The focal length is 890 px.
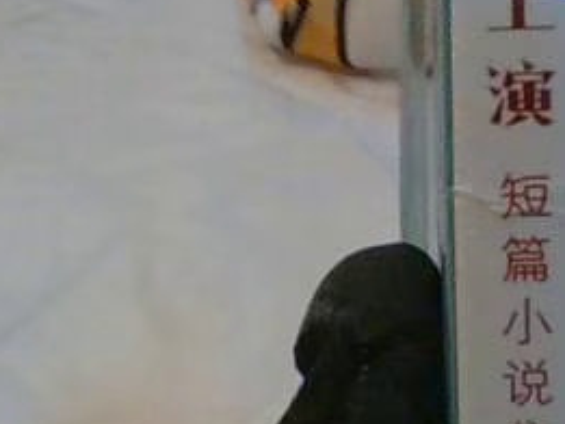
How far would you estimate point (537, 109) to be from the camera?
0.061 m

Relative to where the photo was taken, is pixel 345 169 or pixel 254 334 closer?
pixel 254 334

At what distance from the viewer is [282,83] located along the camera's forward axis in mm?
457

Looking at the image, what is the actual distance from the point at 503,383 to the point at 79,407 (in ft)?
0.983

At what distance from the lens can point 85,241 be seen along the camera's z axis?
16.01 inches

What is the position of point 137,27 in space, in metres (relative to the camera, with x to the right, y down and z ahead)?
(-0.083, -0.108, 0.540)

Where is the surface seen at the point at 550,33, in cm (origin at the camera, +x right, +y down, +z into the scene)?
(1.9, -1.3, 6.1)

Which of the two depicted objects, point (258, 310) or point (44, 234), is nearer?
point (258, 310)

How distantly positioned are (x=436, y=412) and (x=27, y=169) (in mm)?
416

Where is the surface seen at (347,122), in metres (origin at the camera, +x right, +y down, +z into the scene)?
(0.031, -0.041, 0.417)

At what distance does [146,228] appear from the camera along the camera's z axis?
402mm

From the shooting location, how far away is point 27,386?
35.3cm

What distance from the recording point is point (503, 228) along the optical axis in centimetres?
6.1

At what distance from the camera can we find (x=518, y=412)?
0.193 ft

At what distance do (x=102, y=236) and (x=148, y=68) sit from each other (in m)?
0.132

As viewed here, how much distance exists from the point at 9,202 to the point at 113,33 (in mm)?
145

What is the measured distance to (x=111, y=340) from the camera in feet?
1.175

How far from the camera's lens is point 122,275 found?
1.258 ft

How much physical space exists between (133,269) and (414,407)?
12.83 inches
